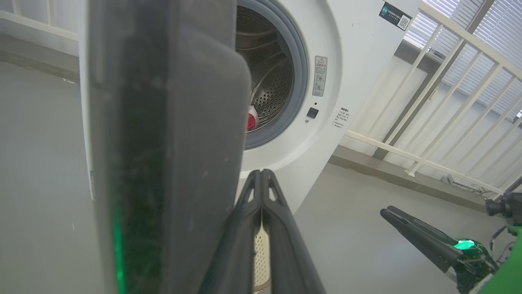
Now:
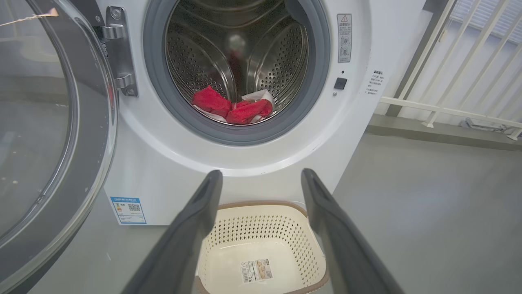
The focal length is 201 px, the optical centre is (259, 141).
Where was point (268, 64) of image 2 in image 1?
[264, 86]
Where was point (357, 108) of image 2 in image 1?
[324, 137]
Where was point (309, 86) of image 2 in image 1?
[286, 109]
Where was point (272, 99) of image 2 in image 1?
[259, 116]
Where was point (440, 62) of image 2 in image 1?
[428, 117]
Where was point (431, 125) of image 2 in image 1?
[413, 174]
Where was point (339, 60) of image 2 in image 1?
[313, 93]
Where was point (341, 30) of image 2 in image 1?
[317, 69]
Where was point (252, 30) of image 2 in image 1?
[253, 55]
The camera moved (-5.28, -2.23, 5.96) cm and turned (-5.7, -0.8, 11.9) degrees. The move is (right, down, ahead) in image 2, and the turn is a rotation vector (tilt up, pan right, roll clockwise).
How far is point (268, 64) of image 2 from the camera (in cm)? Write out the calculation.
Same point in image 1: (264, 86)
Lens distortion: small
Corrected for the turn = (264, 86) rotated by (5.7, 0.8, -11.9) degrees = (253, 64)
Disparity in x = 253 - 268 = -15 px
Pixels from centre = 253 - 259 = -6 px
Depth = (focal length · move right - pixels from centre · move ahead) / disparity = (201 · (-5.28) - (-6) · 5.96) / (-15) = (-1061.28 - (-35.76)) / (-15) = -1025.52 / (-15) = 68.4 cm
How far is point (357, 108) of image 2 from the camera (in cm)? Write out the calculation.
Same point in image 1: (324, 137)
Lens distortion: small
Corrected for the turn = (324, 137) rotated by (5.7, 0.8, -11.9) degrees = (323, 103)
Disparity in x = 323 - 357 = -34 px
Pixels from centre = 323 - 259 = 64 px
Depth = (focal length · move right - pixels from centre · move ahead) / disparity = (201 · (-5.28) - 64 · 5.96) / (-34) = (-1061.28 - 381.44) / (-34) = -1442.72 / (-34) = 42.4 cm
